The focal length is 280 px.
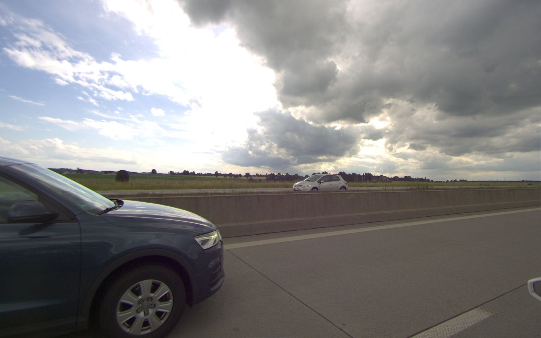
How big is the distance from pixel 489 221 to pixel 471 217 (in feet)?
3.10

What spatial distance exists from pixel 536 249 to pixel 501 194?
9.81 m

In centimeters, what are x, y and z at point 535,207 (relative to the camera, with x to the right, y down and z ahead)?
(1220, 163, 1287)

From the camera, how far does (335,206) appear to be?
803cm

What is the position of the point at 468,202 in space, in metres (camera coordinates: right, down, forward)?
(8.40, 1.31, 11.88)

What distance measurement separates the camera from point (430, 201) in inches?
413

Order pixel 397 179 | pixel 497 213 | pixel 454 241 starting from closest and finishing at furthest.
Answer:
pixel 454 241
pixel 497 213
pixel 397 179

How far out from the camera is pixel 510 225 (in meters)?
8.28

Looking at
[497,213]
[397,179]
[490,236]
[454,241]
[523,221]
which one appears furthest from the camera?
[397,179]

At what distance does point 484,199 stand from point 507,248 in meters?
8.63

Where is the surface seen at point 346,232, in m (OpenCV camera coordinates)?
(1.80, 1.45, 6.78)

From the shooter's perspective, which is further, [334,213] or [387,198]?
[387,198]

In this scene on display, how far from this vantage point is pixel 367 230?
705 cm

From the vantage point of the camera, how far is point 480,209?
38.2ft

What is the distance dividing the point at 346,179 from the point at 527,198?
9924 millimetres

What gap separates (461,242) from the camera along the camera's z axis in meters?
6.04

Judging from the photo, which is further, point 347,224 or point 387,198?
point 387,198

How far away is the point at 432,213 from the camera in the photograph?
10.3 m

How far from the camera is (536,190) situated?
52.3ft

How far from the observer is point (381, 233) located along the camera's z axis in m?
6.81

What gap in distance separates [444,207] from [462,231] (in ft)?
13.0

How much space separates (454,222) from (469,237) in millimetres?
2126

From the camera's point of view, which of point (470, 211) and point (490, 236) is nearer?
point (490, 236)
